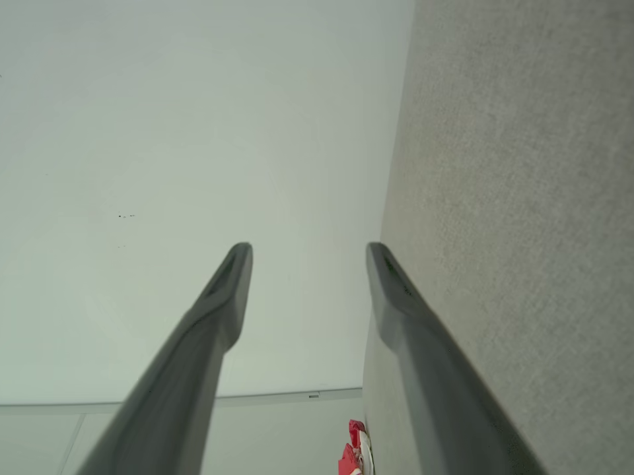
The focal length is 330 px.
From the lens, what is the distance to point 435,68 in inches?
10.39

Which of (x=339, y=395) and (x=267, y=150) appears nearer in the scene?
(x=267, y=150)

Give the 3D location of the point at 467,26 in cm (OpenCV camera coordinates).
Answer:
(10.1, -14.3, 21.5)

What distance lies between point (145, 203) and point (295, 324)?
514 mm

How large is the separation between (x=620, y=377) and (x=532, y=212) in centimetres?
8.2

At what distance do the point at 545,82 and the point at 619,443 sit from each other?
0.167m

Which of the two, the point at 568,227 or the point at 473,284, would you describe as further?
the point at 473,284

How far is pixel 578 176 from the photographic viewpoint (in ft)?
0.466

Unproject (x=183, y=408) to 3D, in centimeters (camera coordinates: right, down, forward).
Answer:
(-2.6, 3.4, 6.1)

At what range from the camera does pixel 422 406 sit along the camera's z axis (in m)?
0.066

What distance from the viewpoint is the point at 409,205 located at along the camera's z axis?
1.106 feet

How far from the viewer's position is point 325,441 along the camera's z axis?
1.027 meters

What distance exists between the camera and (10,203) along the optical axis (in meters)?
0.643

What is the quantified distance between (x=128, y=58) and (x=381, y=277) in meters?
0.618

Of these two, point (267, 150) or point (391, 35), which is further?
point (267, 150)

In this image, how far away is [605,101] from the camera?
12.8 centimetres

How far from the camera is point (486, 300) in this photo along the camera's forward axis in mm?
211

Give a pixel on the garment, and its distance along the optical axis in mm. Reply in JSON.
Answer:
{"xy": [354, 451], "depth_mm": 626}
